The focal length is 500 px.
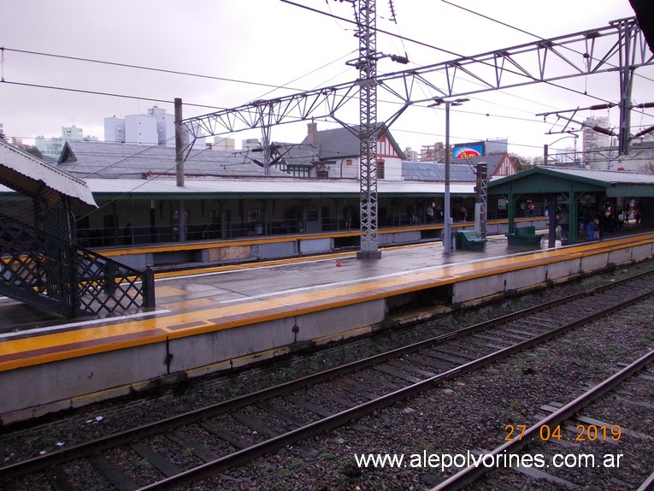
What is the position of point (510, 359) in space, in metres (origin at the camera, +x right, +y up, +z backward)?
(3.23, -2.01, -8.85)

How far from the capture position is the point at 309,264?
51.4 ft

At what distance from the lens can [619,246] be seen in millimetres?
19756

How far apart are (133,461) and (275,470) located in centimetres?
159

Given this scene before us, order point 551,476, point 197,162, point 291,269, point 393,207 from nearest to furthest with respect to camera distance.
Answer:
point 551,476 → point 291,269 → point 393,207 → point 197,162

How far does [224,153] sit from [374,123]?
3060 centimetres

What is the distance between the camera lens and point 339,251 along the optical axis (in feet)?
80.0

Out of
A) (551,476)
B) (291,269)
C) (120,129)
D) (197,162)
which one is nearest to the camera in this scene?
(551,476)

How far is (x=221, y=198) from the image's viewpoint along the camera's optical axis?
21.4 m

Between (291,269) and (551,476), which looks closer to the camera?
(551,476)

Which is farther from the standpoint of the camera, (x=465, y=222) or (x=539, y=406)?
(x=465, y=222)

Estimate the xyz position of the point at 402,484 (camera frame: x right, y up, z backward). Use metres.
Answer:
(0.74, -2.34, -4.93)

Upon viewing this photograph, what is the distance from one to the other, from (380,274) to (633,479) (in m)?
8.57

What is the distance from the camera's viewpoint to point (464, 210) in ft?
111

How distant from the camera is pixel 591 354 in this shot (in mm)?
9020

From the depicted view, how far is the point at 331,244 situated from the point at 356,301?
1545 centimetres

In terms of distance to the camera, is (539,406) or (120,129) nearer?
(539,406)

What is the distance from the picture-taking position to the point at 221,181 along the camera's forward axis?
2735cm

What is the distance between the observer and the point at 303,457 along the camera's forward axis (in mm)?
5528

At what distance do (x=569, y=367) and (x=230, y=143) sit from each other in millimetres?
75881

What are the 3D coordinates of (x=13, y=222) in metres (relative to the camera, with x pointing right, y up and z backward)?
(-4.93, 0.36, -7.91)

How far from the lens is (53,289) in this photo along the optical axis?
866 centimetres

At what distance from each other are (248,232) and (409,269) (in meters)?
12.7
